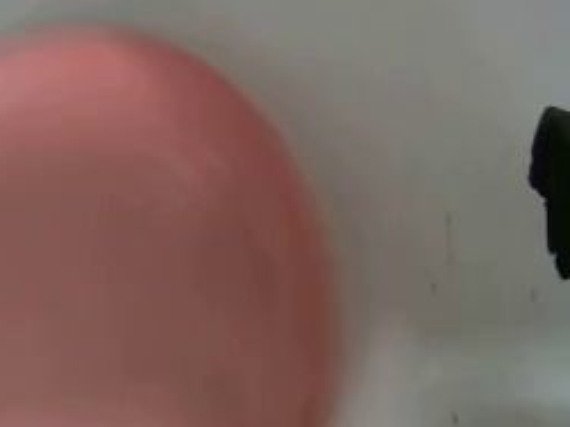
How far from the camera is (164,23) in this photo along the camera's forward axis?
0.199 m

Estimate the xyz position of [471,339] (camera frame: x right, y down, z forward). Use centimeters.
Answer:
(3.3, 2.3, 14.2)

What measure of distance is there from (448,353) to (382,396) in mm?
15

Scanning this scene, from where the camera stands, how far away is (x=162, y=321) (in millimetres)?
156

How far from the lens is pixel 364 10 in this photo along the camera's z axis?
0.178m

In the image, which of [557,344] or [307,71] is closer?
[557,344]

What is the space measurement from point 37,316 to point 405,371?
0.080 m

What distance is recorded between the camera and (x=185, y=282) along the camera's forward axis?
15.5 cm

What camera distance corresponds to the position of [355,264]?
146mm

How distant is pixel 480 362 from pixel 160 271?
65mm

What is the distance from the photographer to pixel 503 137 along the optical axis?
0.490 ft

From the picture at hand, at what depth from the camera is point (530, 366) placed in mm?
138

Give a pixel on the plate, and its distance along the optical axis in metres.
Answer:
(73,305), 0.160 metres

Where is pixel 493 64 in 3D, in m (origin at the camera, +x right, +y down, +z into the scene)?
(0.043, -0.031, 0.158)

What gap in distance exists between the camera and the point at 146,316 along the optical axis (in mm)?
156
